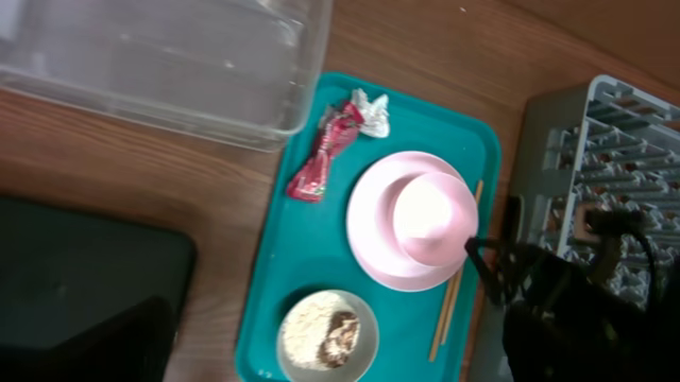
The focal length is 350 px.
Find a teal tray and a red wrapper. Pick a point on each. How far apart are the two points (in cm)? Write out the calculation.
Teal tray: at (305, 264), depth ≈ 44.4 cm
Red wrapper: at (338, 133), depth ≈ 42.4 cm
Gap in the image plane ≈ 17.1 cm
Depth gap = 44.4 - 42.4 = 2.0 cm
Total distance = √(gap in the image plane² + depth gap²) = √(17.1² + 2.0²) = 17.2 cm
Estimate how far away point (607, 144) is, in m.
0.524
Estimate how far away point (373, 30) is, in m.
0.481
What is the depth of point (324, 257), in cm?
45.0
